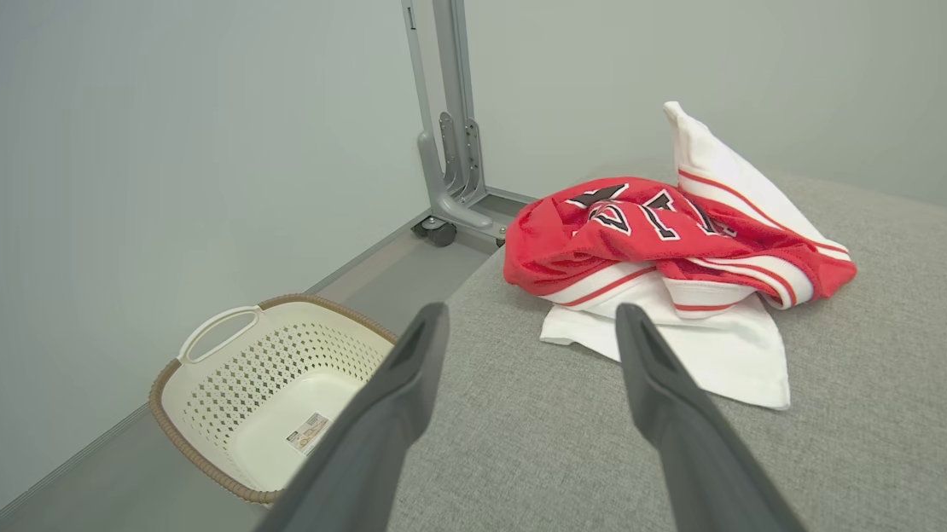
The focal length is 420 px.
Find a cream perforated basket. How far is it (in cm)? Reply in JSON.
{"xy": [236, 395], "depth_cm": 59.7}
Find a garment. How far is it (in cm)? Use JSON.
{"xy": [627, 239], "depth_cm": 24.5}
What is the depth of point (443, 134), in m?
0.899
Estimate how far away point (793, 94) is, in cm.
61.6
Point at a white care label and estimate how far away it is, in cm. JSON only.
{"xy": [305, 437], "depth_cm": 62.4}
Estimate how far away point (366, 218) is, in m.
0.779
